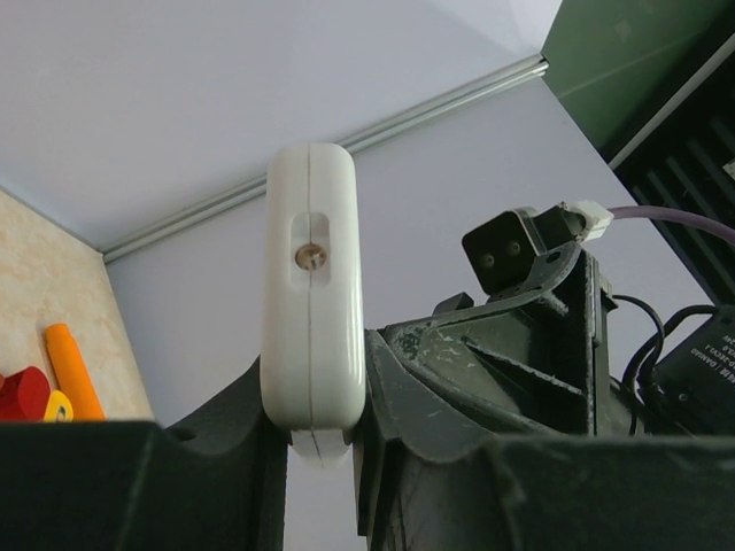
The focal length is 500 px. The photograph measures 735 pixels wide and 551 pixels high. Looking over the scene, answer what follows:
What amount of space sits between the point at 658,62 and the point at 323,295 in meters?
2.734

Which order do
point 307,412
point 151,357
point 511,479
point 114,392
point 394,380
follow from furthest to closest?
point 151,357, point 114,392, point 394,380, point 307,412, point 511,479

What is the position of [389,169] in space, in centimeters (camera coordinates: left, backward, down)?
(-4.1, -97.1, -20.6)

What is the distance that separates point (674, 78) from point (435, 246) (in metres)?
2.290

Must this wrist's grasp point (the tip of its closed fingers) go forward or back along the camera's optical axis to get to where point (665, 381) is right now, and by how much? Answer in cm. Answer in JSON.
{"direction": "forward", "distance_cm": 9.9}

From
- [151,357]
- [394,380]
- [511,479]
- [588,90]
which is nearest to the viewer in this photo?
[511,479]

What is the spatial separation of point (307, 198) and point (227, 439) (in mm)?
42

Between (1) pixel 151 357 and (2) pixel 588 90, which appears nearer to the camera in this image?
(1) pixel 151 357

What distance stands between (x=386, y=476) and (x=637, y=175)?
3466mm

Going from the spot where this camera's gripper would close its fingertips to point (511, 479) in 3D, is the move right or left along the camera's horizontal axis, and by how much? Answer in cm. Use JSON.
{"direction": "right", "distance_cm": 2.3}

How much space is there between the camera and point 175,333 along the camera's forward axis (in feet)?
2.888

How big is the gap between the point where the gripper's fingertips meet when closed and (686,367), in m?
0.190

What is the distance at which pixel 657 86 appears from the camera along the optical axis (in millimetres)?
2512

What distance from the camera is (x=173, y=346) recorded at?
0.874 m

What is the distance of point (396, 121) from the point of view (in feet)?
3.147

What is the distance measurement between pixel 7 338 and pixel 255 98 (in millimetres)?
467

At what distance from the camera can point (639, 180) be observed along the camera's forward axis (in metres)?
3.088

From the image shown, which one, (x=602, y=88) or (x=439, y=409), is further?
(x=602, y=88)

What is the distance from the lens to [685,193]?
2.936m

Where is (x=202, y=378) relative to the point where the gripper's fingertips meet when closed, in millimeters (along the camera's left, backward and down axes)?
(281, -709, 163)

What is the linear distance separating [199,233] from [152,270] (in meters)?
0.113

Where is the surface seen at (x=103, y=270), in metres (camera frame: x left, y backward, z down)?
(0.465, -0.838, -0.009)

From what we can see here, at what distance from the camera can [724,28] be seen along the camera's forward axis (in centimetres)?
226.7

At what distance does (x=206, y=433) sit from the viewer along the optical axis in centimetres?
7.6

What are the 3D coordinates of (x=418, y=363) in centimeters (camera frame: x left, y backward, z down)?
(-1.6, -16.3, 2.9)

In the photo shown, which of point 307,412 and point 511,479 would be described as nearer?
point 511,479

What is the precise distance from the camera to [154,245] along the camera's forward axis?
92.9 cm
